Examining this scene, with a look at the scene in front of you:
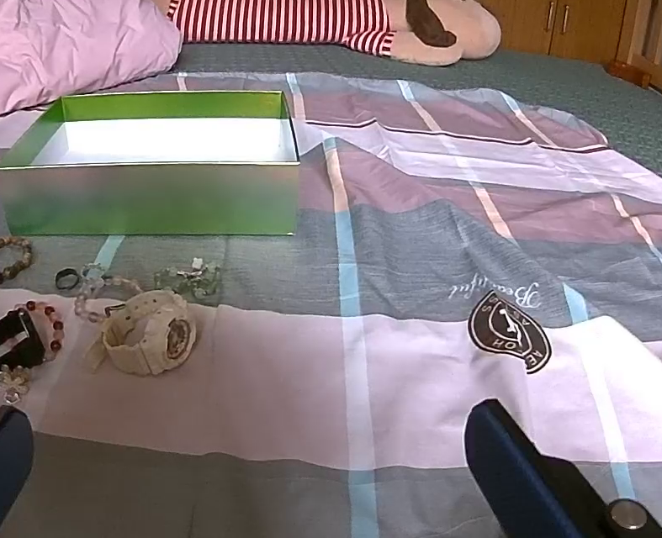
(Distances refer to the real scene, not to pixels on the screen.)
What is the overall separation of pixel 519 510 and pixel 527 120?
0.856 metres

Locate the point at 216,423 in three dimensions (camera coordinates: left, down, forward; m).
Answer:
(0.067, 0.093, 0.297)

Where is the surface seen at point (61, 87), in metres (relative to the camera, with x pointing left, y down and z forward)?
(0.418, -0.292, 0.705)

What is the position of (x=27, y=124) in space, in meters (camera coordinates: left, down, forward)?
(0.435, -0.212, 0.639)

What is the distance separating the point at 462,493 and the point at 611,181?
0.566 meters

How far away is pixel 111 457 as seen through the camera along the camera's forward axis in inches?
10.39

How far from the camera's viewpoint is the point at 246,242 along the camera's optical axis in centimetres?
45.6

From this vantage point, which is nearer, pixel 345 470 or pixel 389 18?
pixel 345 470

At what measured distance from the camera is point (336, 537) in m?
0.244

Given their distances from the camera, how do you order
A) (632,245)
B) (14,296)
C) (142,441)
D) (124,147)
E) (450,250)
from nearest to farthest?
1. (142,441)
2. (14,296)
3. (450,250)
4. (632,245)
5. (124,147)

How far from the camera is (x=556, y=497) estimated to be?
7.6 centimetres

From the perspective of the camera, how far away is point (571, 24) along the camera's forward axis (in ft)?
4.740

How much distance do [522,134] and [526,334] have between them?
490 millimetres

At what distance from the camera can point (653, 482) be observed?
0.925 ft

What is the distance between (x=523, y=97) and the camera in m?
0.977

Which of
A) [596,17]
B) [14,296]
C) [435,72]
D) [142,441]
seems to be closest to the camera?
[142,441]

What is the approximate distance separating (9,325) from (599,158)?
80.4 cm

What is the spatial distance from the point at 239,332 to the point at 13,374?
0.163m

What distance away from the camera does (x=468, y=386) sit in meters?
0.343

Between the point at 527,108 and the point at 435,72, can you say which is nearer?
the point at 527,108

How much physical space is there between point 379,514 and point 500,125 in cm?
69.5

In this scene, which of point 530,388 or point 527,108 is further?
point 527,108

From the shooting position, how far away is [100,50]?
0.739 metres
